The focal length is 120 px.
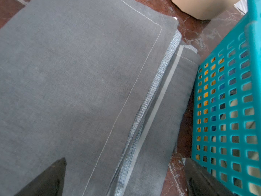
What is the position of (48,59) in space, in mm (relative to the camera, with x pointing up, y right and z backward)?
(40, -90, -127)

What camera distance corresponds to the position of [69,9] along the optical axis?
146 millimetres

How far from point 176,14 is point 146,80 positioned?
6.38 inches

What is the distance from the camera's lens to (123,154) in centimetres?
12.7

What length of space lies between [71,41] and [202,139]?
0.635 ft

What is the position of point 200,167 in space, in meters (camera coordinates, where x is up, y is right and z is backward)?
(-0.043, 0.046, -0.083)

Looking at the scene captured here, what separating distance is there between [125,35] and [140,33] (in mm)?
22

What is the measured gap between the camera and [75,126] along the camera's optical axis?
0.401 ft

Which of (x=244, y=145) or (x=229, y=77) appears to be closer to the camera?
(x=244, y=145)

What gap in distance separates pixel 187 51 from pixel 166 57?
0.169ft

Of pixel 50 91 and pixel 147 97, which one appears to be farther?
pixel 147 97

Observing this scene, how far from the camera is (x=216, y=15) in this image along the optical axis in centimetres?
23.8

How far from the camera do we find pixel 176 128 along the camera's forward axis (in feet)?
0.538

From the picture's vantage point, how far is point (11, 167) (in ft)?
0.328

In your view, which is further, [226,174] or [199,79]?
[199,79]

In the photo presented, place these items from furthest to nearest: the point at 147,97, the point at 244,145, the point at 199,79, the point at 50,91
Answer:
the point at 199,79 → the point at 147,97 → the point at 50,91 → the point at 244,145

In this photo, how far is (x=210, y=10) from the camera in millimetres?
218

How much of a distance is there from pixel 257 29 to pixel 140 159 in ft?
0.509

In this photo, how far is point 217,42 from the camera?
0.251m

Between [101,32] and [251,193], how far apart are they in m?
0.197

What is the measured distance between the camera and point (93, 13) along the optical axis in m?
0.154

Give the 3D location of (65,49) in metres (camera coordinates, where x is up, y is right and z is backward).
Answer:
(0.052, -0.075, -0.135)

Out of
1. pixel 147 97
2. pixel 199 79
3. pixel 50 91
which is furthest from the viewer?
pixel 199 79
